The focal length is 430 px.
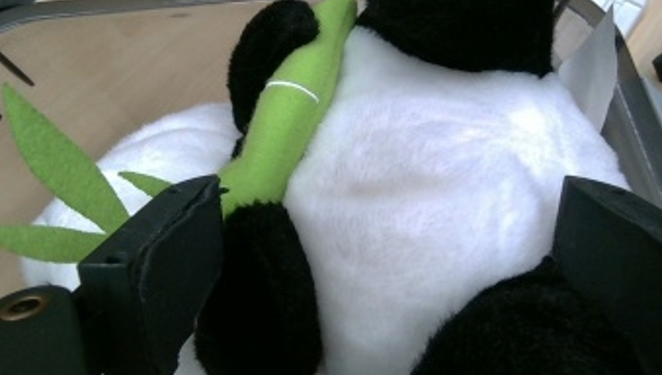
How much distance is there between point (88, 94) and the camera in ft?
0.643

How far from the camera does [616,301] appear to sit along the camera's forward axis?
0.236ft

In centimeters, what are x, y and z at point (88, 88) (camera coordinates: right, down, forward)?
(-10.8, -4.4, 19.3)

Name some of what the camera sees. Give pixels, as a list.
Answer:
- green felt bamboo stalk [291, 110]
- plush panda [426, 188]

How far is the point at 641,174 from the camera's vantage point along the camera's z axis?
0.400 feet

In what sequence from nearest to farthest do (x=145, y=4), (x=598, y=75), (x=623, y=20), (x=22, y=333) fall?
(x=22, y=333), (x=598, y=75), (x=145, y=4), (x=623, y=20)

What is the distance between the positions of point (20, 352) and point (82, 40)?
0.148m

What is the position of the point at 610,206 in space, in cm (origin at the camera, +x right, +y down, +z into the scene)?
(5.1, 0.3, 7.5)

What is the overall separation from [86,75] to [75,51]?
15 millimetres

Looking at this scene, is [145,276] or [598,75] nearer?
[145,276]

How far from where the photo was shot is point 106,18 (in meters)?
0.159

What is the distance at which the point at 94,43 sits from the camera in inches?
6.68

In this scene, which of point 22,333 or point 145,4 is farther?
point 145,4

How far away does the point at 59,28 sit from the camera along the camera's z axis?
0.160 meters

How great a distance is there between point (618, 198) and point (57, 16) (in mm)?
185

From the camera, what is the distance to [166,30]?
16.9 cm

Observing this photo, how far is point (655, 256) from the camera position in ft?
0.213
